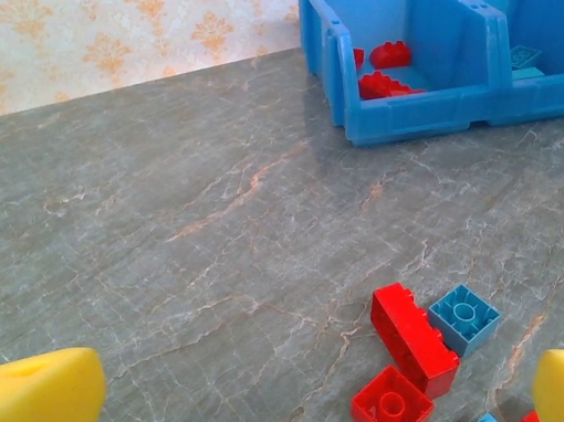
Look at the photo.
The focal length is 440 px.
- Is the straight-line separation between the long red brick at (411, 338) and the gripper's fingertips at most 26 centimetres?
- yes
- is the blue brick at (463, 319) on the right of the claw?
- yes
